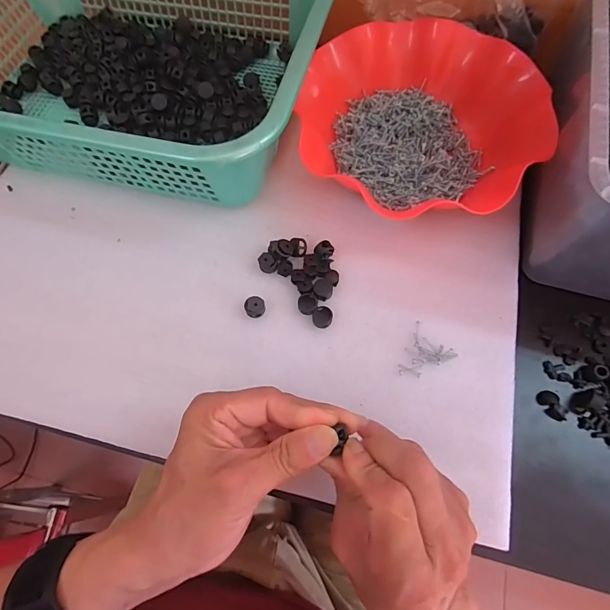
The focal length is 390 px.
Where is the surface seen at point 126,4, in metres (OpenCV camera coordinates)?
(-0.217, -0.365, 0.464)

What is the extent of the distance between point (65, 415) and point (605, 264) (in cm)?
42.9

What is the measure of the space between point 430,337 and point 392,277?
0.210 ft

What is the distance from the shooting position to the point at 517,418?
30.1 centimetres

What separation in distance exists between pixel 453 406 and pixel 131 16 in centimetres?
57.4

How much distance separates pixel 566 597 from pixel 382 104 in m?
1.651

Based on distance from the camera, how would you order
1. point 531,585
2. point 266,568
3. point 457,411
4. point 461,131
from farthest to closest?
point 531,585 → point 461,131 → point 266,568 → point 457,411

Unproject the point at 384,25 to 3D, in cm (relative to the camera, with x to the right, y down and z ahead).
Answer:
(7.9, -27.7, 37.7)

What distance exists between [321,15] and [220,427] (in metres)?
0.348

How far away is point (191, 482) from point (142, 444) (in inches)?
4.48

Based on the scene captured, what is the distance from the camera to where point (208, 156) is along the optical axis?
270 mm

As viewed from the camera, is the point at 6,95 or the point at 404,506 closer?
the point at 404,506

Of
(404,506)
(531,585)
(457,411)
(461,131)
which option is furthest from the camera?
(531,585)

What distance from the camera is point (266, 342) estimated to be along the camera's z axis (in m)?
0.325

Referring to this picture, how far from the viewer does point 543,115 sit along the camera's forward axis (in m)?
0.322

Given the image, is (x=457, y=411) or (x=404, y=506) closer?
(x=404, y=506)

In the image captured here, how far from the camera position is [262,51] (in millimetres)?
448

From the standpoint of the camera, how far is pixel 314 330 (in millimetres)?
328

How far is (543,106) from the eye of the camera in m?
0.324

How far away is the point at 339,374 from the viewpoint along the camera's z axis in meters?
0.316

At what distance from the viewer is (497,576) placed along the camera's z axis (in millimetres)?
875

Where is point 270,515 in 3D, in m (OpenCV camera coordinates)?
(-0.039, 0.237, 0.438)

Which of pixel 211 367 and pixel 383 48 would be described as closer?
pixel 211 367
